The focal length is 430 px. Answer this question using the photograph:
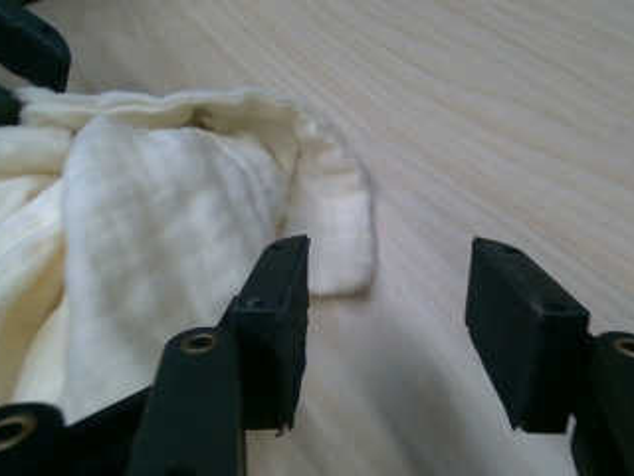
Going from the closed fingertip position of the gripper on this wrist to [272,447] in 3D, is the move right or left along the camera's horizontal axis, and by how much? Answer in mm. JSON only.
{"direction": "left", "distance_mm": 29}

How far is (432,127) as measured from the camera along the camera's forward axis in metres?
0.183

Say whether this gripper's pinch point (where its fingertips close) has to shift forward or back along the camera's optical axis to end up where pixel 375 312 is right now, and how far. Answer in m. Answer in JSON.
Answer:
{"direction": "forward", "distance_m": 0.031}

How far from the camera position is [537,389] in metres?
0.069

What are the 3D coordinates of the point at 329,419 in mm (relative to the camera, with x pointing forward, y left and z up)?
(126, -4, -53)

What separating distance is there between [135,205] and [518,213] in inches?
5.06

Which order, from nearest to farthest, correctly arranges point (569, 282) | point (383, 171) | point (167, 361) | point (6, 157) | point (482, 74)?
1. point (167, 361)
2. point (6, 157)
3. point (569, 282)
4. point (383, 171)
5. point (482, 74)

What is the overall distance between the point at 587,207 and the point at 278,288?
0.134 meters

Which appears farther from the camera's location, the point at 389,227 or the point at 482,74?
the point at 482,74

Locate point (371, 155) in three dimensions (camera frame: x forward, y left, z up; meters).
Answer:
(0.179, -0.023, 0.034)

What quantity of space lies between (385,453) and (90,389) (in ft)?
0.259

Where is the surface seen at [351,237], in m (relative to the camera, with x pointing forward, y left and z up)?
(0.157, -0.013, 0.000)

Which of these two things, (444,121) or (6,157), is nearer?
(6,157)

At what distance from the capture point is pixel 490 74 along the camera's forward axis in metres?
0.197

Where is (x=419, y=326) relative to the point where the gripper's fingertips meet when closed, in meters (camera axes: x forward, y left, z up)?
(0.026, -0.017, -0.020)

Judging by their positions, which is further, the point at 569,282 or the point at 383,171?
the point at 383,171

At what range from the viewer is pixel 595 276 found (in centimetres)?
13.9

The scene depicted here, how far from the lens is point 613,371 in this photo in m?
0.058

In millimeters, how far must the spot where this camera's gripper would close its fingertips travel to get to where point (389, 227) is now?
50

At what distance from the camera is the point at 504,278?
0.260ft

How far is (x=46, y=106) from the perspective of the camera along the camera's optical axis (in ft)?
0.417

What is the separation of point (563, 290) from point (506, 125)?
0.127m

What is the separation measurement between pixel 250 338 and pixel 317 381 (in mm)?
69

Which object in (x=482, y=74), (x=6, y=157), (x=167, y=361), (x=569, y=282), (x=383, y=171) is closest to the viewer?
(x=167, y=361)

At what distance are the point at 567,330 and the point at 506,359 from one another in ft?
0.050

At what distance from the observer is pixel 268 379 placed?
0.234 feet

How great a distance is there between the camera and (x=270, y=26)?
0.236 meters
